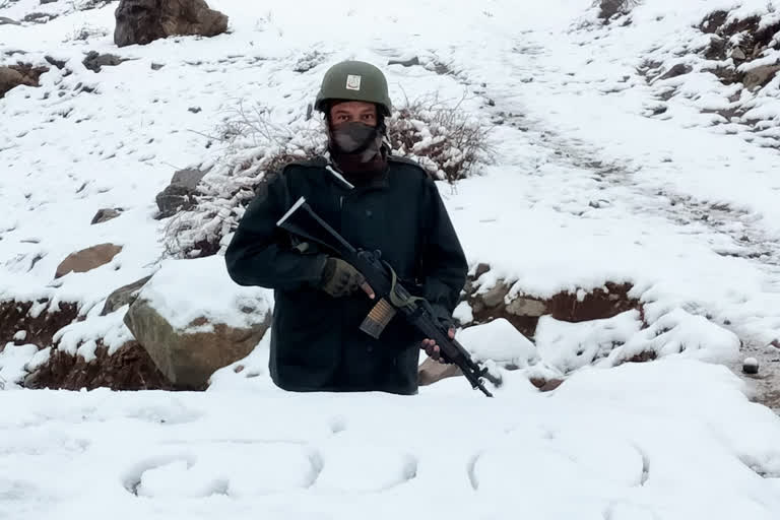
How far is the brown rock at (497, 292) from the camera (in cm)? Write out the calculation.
Endpoints: (484, 304), (508, 285)
Physical span ≈ 20.3 cm
Span in the image = √((508 - 484)² + (304 - 285)²) = 31 px
Focal length ≈ 670 px
Depth = focal length · physical span / span in the image = 670 · 20.3 / 31 = 438.7 cm
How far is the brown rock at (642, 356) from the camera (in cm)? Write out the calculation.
Endpoints: (624, 360), (657, 355)
Physical span ≈ 17.8 cm
Span in the image = √((657 - 624)² + (360 - 355)²) = 33 px
Depth = focal length · physical span / span in the image = 670 · 17.8 / 33 = 361.4 cm
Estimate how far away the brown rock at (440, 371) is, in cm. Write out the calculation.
Endpoints: (418, 383), (460, 370)
Physical span ≈ 24.5 cm
Span in the image = √((460 - 418)² + (383 - 370)²) = 44 px
Depth = focal length · physical span / span in the image = 670 · 24.5 / 44 = 373.1 cm
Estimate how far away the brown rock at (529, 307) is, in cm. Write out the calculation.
Endpoints: (506, 305), (546, 309)
Physical span ≈ 26.0 cm
Span in the image = √((546 - 506)² + (309 - 305)²) = 40 px
Depth = focal length · physical span / span in the image = 670 · 26.0 / 40 = 435.5 cm
